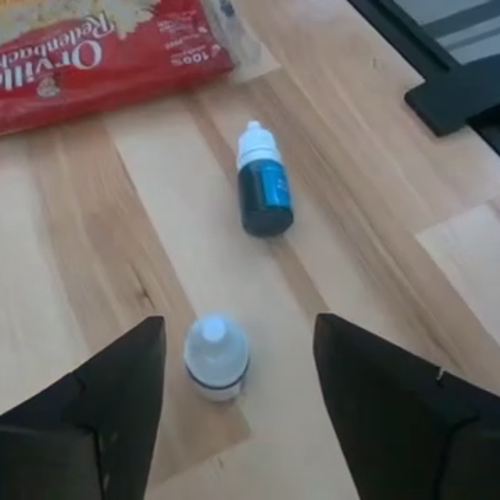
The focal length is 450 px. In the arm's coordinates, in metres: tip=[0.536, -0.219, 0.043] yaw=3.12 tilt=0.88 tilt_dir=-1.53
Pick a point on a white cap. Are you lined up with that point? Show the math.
White cap: at (215, 356)
Going straight down, the gripper lands at: (246, 362)
Error right in the picture ≈ -0.009 m
Error up in the picture ≈ 0.001 m
Picture right, in the arm's axes = (cos(yaw), sin(yaw)) = (cos(3.12), sin(3.12)) = (-1.000, 0.022)
Picture up, in the arm's axes = (-sin(yaw), cos(yaw)) = (-0.022, -1.000)
Move = error right * picture right + error up * picture up = -0.009 * (-1.000, 0.022) + 0.001 * (-0.022, -1.000) = (0.009, -0.001) m
Target = tip + move = (0.536, -0.219) + (0.009, -0.001) = (0.545, -0.220) m
Distance to move = sqrt(0.009^2 + (-0.001)^2) = 0.009 m
Lined up (within 0.02 m)? 0.009 < 0.02, so yes
